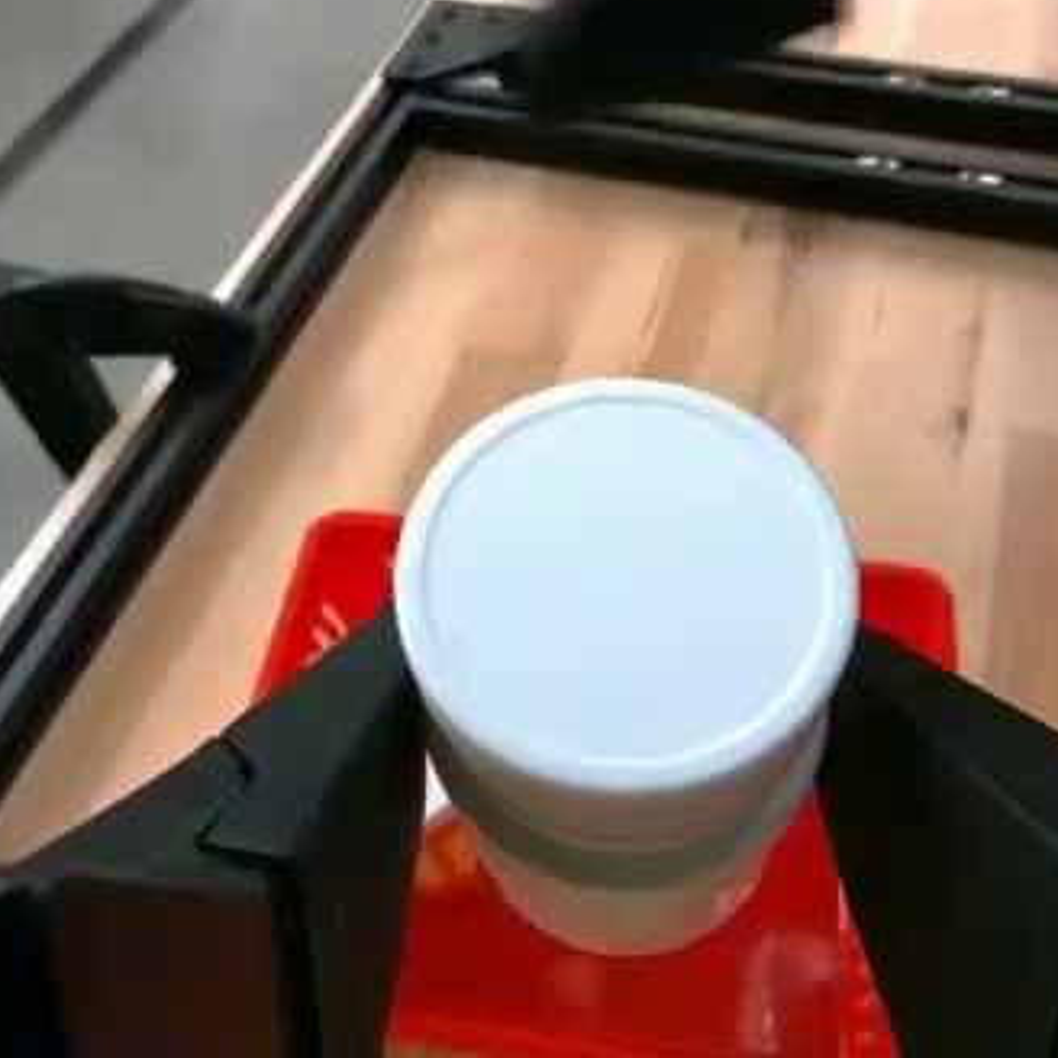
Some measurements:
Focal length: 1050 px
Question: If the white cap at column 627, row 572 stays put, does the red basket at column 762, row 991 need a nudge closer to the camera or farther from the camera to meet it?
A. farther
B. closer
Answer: B

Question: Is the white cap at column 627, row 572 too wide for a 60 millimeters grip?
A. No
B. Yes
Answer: A

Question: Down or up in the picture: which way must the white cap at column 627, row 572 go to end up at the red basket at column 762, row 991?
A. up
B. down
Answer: B

